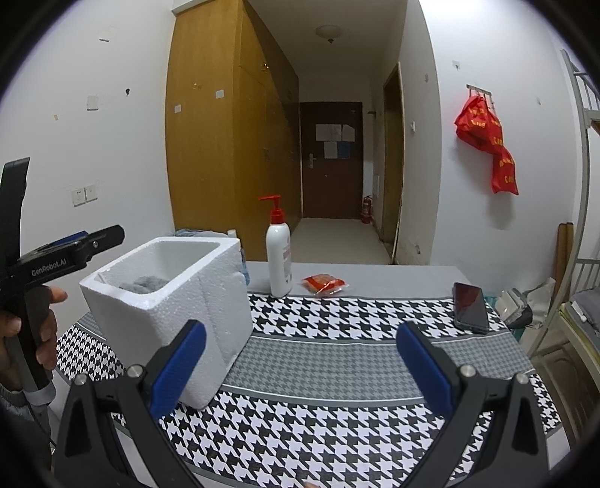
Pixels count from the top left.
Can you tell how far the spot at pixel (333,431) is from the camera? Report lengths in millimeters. 200 mm
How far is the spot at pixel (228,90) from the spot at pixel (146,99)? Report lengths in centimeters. 60.6 cm
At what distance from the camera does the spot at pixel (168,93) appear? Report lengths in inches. 47.2 in
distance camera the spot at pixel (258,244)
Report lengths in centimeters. 194.0 cm
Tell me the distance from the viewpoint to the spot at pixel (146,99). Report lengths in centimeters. 103.7 cm
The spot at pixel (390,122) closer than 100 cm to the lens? no
